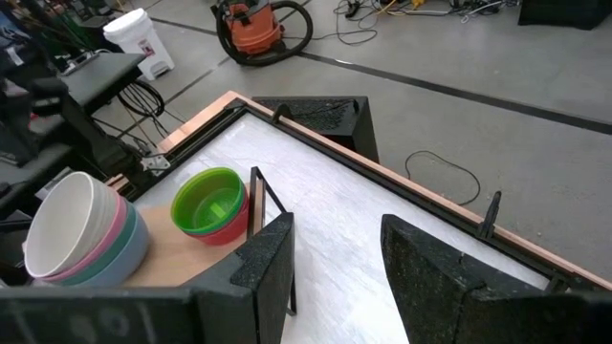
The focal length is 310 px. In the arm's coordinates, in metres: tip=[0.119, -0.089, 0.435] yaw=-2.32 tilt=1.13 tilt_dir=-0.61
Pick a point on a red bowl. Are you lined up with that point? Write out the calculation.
Red bowl: pixel (230, 229)
Spot straight below the gripper: below the picture
Offset right in the picture ≈ -0.213 m
Offset up in the picture ≈ 0.194 m
Picture right, in the arm's axes = (cos(yaw), sin(yaw)) = (cos(-2.32), sin(-2.32)) = (-0.681, -0.732)
Picture up, in the arm's axes = (-sin(yaw), cos(yaw)) = (0.732, -0.681)
Move = offset right × picture right + offset up × picture up = -0.213 × (-0.681, -0.732) + 0.194 × (0.732, -0.681) = (0.287, 0.024) m
Goal = tip + move = (0.119, -0.089) + (0.287, 0.024) = (0.406, -0.065) m
Distance to move = √(0.287² + 0.024²) = 0.288 m
Lined up (within 0.02 m)? 0.288 ≥ 0.02, so no
